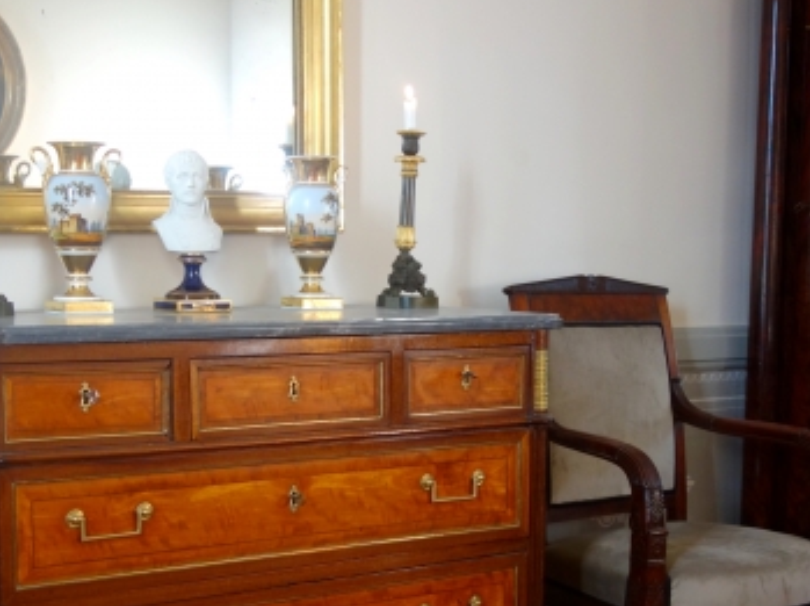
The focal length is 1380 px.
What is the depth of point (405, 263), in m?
2.490
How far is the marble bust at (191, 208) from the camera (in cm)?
224.8
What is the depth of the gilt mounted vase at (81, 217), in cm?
210.7
